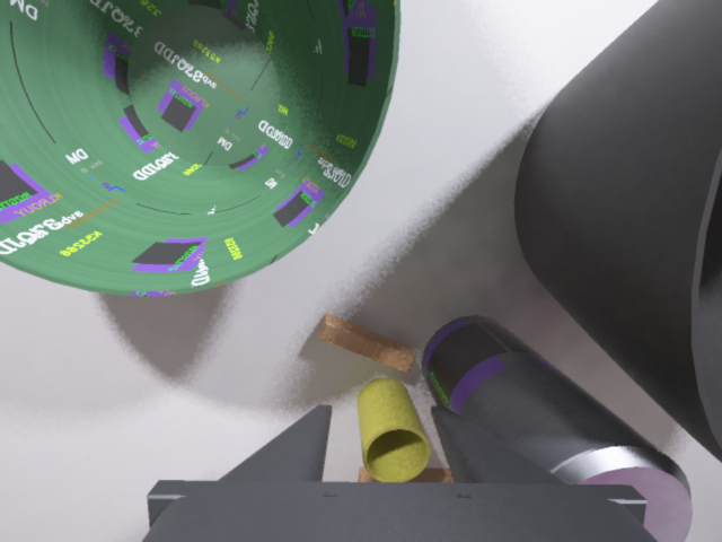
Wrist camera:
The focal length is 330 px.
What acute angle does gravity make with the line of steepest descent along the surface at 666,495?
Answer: 90 deg
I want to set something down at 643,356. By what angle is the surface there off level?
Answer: 80 deg
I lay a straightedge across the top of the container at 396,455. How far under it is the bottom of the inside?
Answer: 4.3 cm
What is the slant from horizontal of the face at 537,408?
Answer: 90 deg
